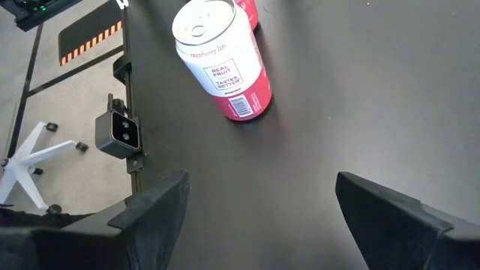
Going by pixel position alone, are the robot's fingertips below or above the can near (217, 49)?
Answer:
The robot's fingertips appear below the can near (217, 49) in the picture.
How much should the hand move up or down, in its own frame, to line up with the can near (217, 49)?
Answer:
Move 2.1 in up.
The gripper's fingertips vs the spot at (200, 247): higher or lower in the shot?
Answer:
In the shot, the gripper's fingertips appear higher than the spot at (200, 247).
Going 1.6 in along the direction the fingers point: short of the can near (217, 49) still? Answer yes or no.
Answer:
yes
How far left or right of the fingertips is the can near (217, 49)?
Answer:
It comes to 1.1 in left.
